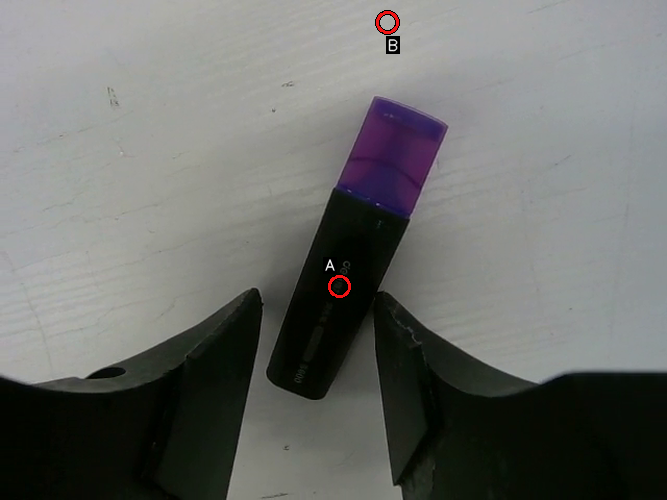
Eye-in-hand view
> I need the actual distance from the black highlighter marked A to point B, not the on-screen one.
Approximately 3.5 inches
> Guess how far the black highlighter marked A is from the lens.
Approximately 5.4 inches
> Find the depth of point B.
Approximately 5.3 inches
